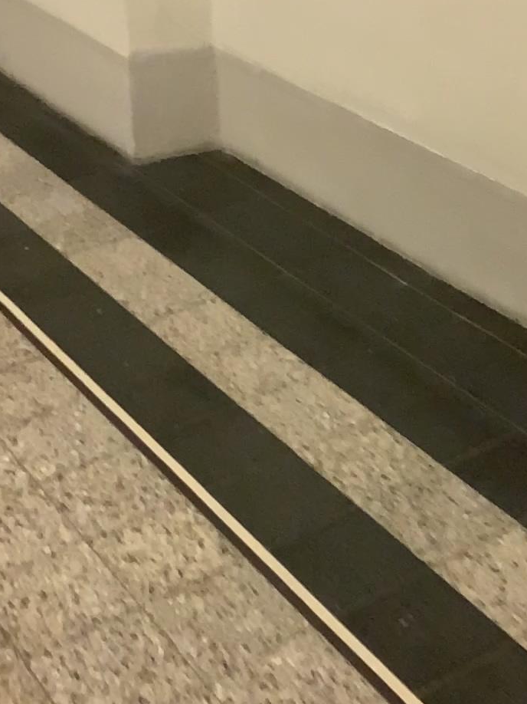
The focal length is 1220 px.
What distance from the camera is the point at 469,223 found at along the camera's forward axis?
278 centimetres

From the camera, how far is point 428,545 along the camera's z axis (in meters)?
2.09

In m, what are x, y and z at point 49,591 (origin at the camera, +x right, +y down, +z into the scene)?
(-0.35, 0.39, 2.02)

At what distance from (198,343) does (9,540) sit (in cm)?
71

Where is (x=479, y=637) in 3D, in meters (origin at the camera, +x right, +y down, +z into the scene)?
(0.34, 0.44, 1.90)

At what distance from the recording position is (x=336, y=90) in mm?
3085

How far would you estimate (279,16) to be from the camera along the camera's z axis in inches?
126

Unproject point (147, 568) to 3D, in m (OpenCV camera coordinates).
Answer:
(-0.20, 0.36, 2.07)

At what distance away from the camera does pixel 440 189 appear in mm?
2837

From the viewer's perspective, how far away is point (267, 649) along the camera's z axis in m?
1.89

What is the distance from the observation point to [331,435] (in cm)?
237

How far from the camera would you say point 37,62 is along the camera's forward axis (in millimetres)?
4020

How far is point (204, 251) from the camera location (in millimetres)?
3071
